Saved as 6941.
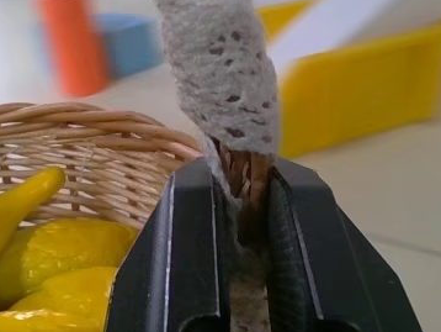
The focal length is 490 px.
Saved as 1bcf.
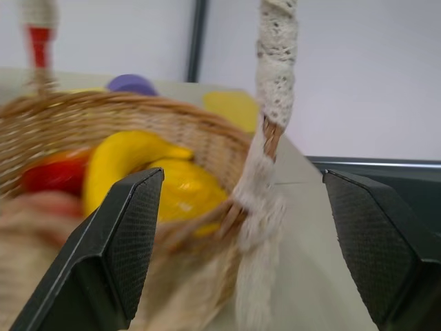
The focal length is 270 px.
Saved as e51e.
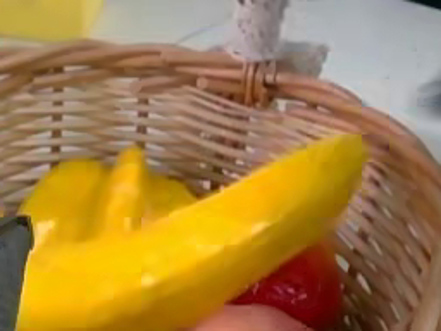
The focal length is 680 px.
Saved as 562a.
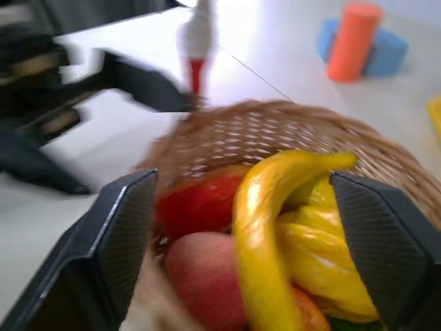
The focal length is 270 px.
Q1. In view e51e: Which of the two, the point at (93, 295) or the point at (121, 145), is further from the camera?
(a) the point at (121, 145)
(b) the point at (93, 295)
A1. (a)

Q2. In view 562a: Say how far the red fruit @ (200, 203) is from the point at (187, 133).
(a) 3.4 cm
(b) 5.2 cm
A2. (b)

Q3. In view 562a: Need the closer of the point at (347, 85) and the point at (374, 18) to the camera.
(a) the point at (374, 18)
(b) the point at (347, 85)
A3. (a)

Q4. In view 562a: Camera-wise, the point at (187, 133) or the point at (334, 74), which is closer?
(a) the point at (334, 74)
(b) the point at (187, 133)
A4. (b)

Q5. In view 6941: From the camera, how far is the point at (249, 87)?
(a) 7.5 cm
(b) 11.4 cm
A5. (a)

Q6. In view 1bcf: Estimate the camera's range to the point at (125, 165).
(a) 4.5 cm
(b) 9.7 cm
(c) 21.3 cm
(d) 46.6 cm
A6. (c)

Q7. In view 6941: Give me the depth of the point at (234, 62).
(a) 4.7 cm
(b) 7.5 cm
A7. (b)

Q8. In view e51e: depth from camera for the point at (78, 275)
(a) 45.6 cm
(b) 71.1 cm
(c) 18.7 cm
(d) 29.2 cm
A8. (c)

